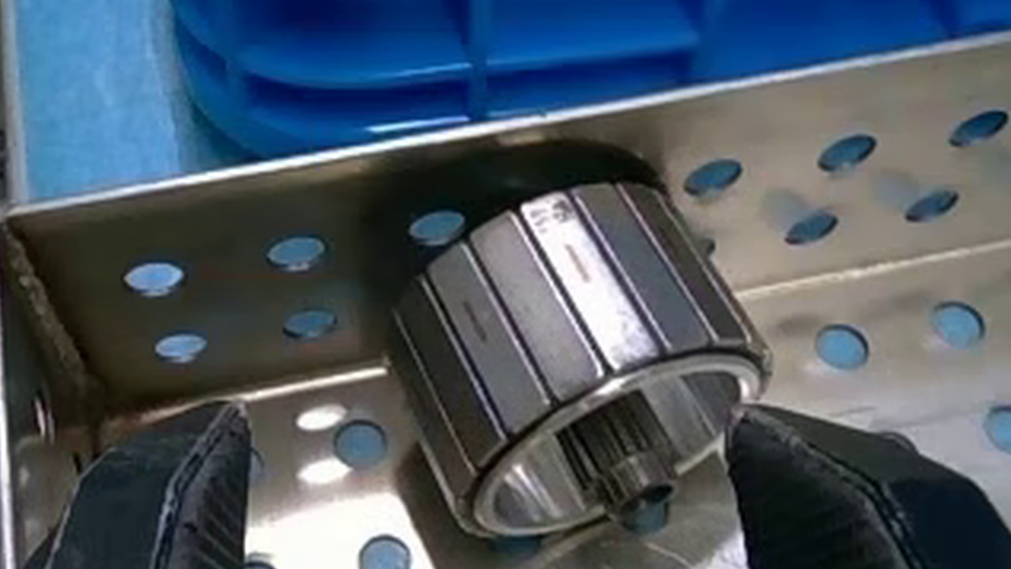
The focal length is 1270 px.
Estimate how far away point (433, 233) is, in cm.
12.9
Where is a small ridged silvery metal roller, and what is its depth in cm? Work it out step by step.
Pixel: (573, 348)
Edges: (424, 442), (725, 291)
Size in pixels = sqrt((725 - 424)^2 + (442 - 291)^2) = 337 px
Physical size: about 3.2 cm
Depth = focal length * physical size / size in pixels = 1270 * 3.2 / 337 = 12.1 cm
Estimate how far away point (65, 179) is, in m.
0.167
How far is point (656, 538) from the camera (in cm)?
13.7
